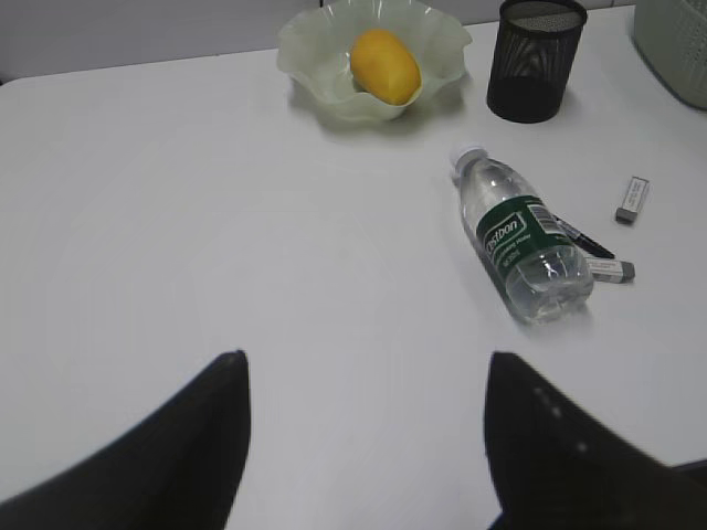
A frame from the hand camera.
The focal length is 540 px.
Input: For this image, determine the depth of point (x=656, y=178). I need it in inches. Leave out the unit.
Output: 20.2
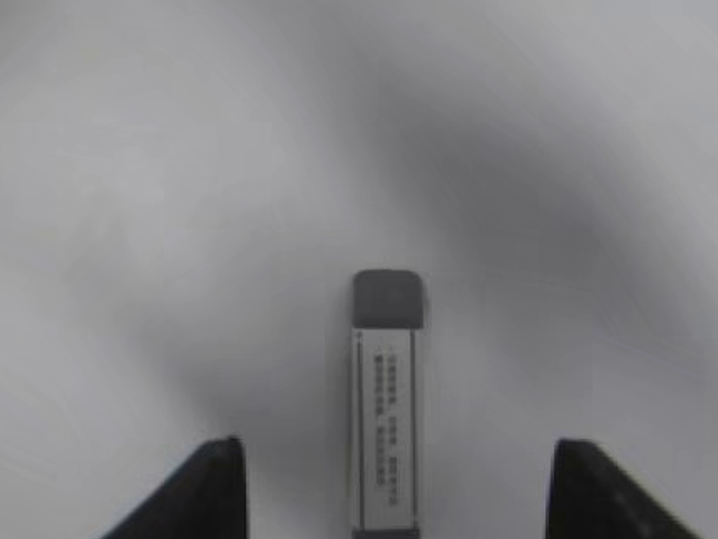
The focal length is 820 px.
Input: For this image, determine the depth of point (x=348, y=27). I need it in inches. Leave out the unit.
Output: 7.6
